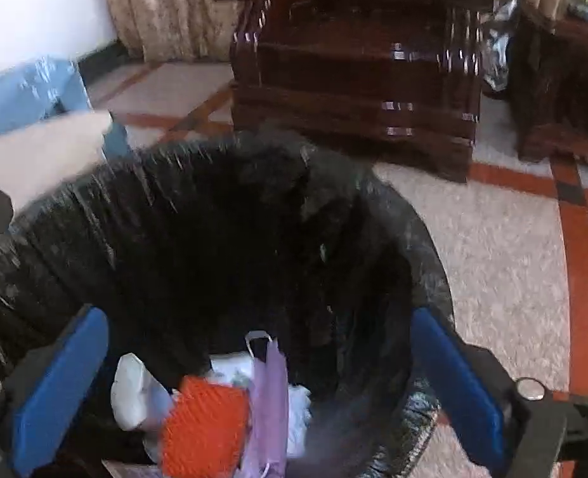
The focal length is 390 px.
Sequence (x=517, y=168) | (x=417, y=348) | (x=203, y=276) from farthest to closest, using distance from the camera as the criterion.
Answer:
(x=517, y=168) > (x=203, y=276) > (x=417, y=348)

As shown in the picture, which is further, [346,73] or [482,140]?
[482,140]

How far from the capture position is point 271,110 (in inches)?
46.28

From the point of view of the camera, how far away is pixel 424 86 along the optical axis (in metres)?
0.935

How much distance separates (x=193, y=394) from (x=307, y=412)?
112 millimetres

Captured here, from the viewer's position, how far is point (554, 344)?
2.131 ft

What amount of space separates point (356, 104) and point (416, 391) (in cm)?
99.4

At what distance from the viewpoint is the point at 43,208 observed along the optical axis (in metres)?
0.278

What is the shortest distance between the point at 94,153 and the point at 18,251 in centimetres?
25.6

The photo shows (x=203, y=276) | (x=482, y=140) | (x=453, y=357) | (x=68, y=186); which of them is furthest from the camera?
(x=482, y=140)

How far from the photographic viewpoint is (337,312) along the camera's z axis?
0.294 meters

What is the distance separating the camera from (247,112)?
1.228 metres

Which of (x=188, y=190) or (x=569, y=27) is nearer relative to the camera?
(x=188, y=190)

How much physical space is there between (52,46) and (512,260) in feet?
8.344

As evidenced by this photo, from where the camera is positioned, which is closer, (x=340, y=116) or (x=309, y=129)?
(x=340, y=116)

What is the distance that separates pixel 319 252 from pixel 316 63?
34.45 inches

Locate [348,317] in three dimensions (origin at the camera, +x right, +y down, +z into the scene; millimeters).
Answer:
(41, 58, 282)

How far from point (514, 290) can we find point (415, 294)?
2.363 ft

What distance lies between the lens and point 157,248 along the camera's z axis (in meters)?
0.354

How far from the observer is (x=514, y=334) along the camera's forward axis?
684 millimetres

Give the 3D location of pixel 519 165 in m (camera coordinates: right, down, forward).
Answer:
(0.733, -0.216, 1.089)

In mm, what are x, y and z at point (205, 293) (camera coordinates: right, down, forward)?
(-90, 57, 391)

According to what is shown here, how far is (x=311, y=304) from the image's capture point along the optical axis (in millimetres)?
326
